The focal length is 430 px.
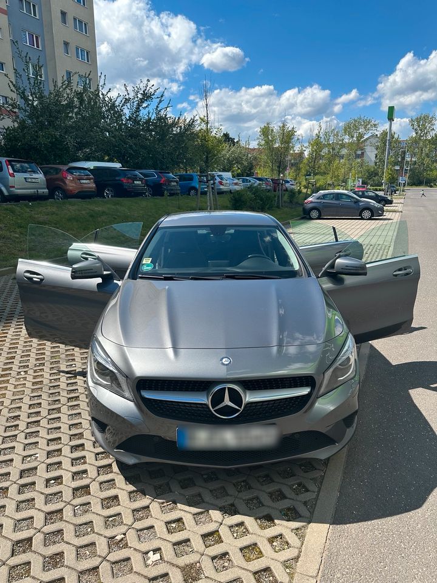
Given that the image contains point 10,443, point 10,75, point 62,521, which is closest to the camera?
point 62,521

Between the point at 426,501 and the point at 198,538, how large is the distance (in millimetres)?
1399

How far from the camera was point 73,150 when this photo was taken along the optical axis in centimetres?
2677

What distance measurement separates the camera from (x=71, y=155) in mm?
25219

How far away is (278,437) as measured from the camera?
8.02ft

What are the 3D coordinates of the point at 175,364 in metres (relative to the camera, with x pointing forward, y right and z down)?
(2.43, -0.24, 0.41)

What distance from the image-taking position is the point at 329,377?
2.55 metres

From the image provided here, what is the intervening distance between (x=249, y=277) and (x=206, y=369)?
1.21 m

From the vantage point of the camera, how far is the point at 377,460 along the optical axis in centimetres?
302

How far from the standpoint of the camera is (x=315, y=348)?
2600mm

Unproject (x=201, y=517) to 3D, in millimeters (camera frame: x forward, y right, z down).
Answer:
(2518, -101, 1317)

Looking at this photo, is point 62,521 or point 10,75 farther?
point 10,75

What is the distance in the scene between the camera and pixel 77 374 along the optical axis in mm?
4426

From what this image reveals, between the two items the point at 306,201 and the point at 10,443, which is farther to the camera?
the point at 306,201

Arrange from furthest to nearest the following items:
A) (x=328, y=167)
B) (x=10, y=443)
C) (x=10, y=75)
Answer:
(x=328, y=167)
(x=10, y=75)
(x=10, y=443)

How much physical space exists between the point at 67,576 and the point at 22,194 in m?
14.8

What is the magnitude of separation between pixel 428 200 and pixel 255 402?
47998mm

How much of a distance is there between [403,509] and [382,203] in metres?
32.2

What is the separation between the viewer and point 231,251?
382 cm

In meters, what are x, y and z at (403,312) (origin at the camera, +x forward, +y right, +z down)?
(3.97, 1.70, 0.19)

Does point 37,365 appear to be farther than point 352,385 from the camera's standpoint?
Yes

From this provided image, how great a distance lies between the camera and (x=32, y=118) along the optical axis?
24.8 m

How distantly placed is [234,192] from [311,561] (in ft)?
68.0
